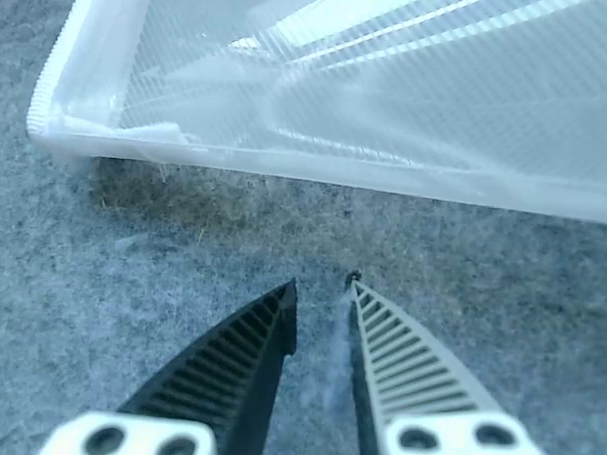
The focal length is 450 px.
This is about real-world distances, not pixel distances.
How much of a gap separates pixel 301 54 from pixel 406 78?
1.52 inches

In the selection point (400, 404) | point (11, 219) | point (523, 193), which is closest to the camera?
point (400, 404)

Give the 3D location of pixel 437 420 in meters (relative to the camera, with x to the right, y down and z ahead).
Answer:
(0.023, 0.032, 0.077)

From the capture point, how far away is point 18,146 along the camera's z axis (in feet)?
0.61

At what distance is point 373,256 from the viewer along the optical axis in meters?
0.16

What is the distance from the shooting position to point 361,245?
0.16 m

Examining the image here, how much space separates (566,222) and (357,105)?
0.252ft

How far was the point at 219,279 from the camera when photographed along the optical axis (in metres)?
0.16

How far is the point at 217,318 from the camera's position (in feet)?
0.53

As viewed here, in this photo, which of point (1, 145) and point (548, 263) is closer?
point (548, 263)

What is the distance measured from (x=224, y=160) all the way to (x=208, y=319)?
5.8 centimetres

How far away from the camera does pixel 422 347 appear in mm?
102

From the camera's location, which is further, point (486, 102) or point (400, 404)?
point (486, 102)

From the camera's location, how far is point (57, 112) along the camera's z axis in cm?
16.8

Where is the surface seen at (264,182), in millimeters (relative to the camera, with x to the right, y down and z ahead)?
(-14, -16, 164)

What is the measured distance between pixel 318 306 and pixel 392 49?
93mm

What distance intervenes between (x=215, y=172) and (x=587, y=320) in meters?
0.13

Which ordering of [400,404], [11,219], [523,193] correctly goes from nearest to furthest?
[400,404] < [523,193] < [11,219]

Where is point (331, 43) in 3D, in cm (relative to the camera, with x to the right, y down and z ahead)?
(1.0, -6.6, 16.3)

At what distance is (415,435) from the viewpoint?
0.08 meters

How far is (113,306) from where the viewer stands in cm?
16.8

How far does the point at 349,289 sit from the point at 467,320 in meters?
0.04
